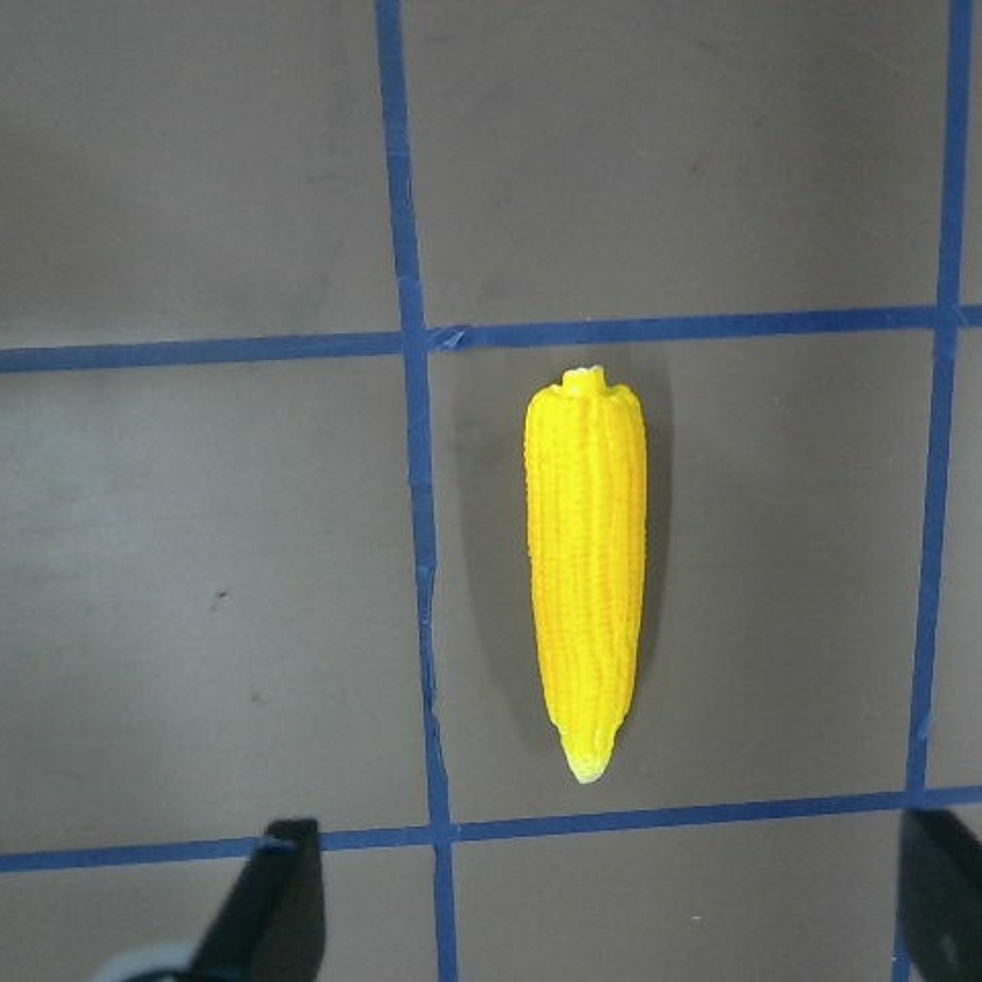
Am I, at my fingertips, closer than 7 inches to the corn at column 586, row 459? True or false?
False.
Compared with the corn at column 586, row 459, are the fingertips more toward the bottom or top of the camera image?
Bottom.
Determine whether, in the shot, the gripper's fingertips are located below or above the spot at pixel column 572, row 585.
Below.
